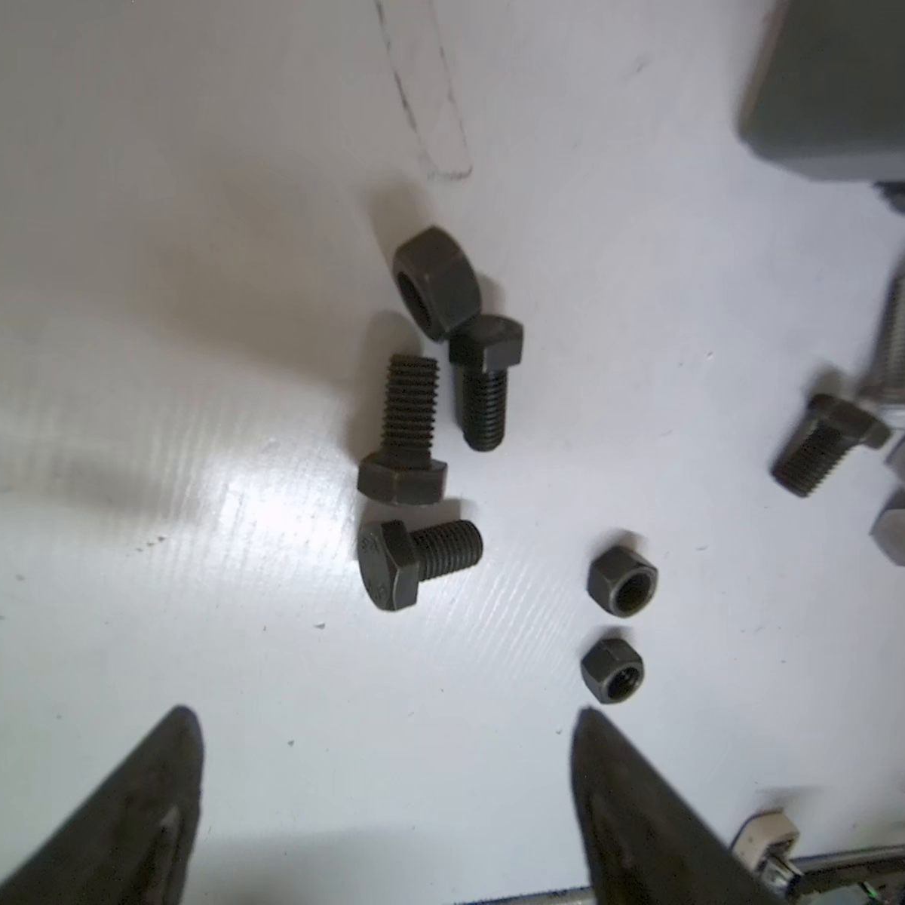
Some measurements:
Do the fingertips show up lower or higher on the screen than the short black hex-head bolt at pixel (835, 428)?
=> lower
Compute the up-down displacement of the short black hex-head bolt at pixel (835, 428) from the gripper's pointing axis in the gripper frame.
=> up: 16 mm
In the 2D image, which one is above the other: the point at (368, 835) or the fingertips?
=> the fingertips
